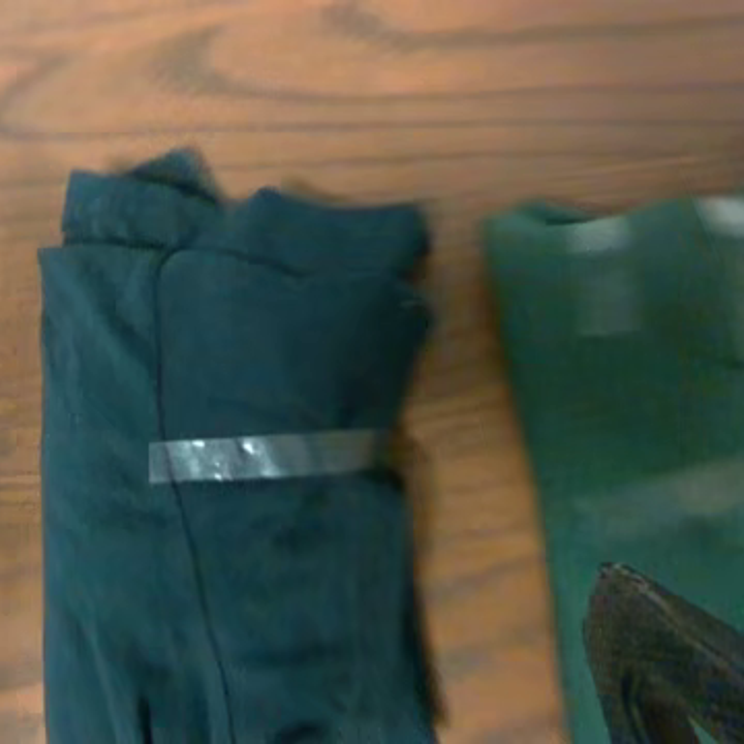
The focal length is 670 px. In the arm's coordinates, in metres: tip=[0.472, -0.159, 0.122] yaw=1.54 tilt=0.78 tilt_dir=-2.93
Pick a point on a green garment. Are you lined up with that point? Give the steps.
Green garment: pixel (724, 321)
Where the gripper would land if lowered straight down: (360, 603)
Gap right in the picture ≈ 0.102 m
Gap up in the picture ≈ 0.073 m
Picture right, in the arm's axes = (cos(yaw), sin(yaw)) = (cos(1.54), sin(1.54)) = (0.031, 1.000)
Picture up, in the arm's axes = (-sin(yaw), cos(yaw)) = (-1.000, 0.031)
Move = gap right × picture right + gap up × picture up = 0.102 × (0.031, 1.000) + 0.073 × (-1.000, 0.031) = (-0.070, 0.104) m
Goal = tip + move = (0.472, -0.159) + (-0.070, 0.104) = (0.402, -0.055) m
Distance to move = √((-0.070)² + 0.104²) = 0.125 m
Lined up (within 0.02 m)? 0.125 ≥ 0.02, so no
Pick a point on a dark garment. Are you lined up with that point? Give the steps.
Dark garment: pixel (236, 313)
Where the gripper would land if lowered straight down: (360, 603)
Gap right in the picture ≈ -0.036 m
Gap up in the picture ≈ 0.088 m
Picture right, in the arm's axes = (cos(yaw), sin(yaw)) = (cos(1.54), sin(1.54)) = (0.031, 1.000)
Picture up, in the arm's axes = (-sin(yaw), cos(yaw)) = (-1.000, 0.031)
Move = gap right × picture right + gap up × picture up = -0.036 × (0.031, 1.000) + 0.088 × (-1.000, 0.031) = (-0.089, -0.033) m
Goal = tip + move = (0.472, -0.159) + (-0.089, -0.033) = (0.383, -0.192) m
Distance to move = √((-0.089)² + (-0.033)²) = 0.095 m
Lined up (within 0.02 m)? 0.095 ≥ 0.02, so no
